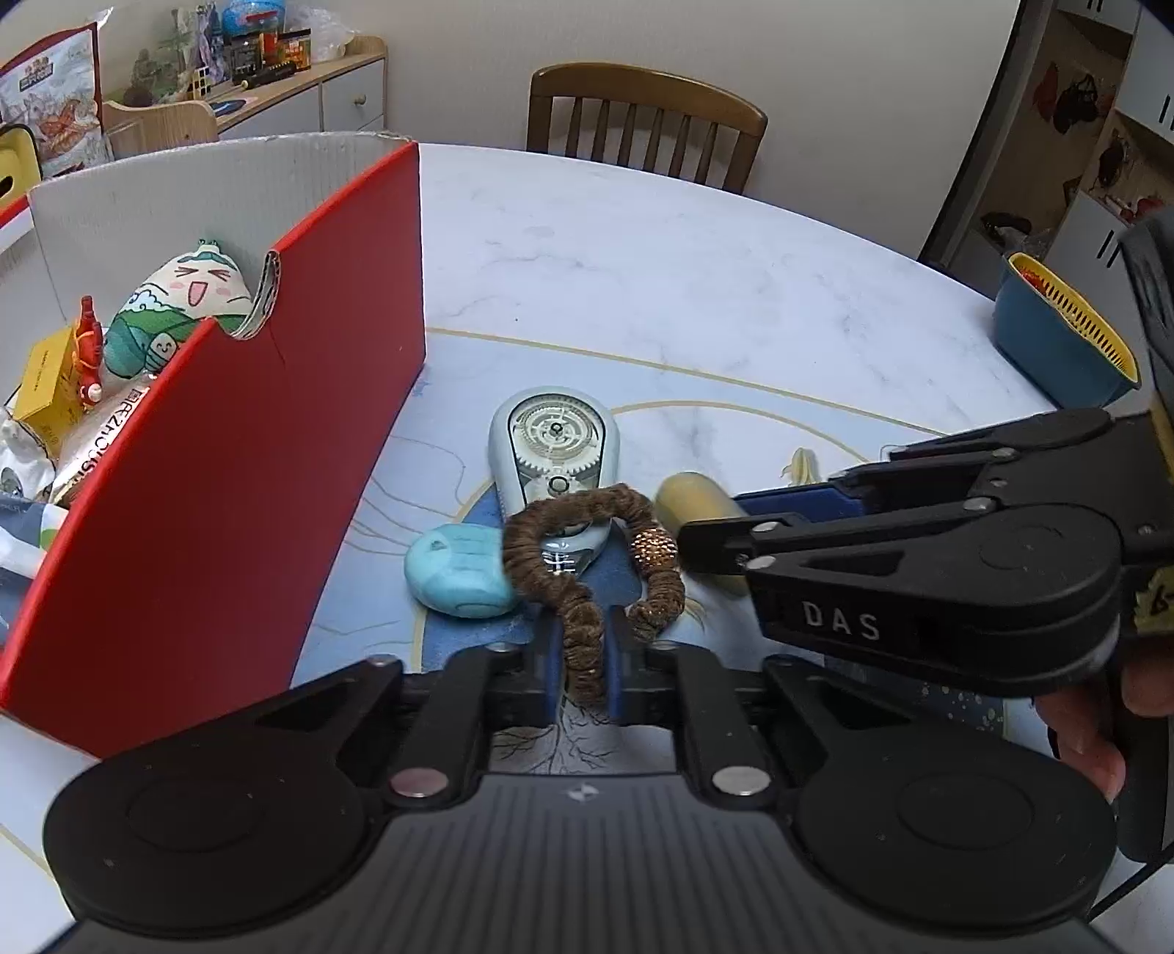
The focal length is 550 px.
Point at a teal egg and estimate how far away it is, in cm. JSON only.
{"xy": [454, 571], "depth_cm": 16.2}
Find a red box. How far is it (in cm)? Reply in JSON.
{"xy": [169, 604], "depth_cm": 8.7}
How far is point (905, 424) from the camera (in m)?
0.279
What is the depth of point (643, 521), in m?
0.183
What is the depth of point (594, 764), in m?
0.150
